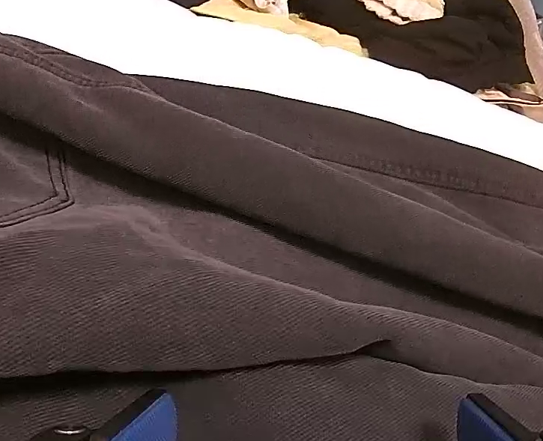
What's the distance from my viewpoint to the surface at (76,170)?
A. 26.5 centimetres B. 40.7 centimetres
A.

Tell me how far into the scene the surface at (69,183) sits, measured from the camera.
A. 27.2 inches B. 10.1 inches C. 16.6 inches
B.

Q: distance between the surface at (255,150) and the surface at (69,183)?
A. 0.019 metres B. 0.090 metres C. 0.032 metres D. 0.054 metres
B.

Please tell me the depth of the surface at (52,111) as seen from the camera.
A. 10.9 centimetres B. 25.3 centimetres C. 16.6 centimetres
B.

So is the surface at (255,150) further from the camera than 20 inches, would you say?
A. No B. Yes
A.

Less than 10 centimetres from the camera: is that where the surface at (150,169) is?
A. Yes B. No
B.

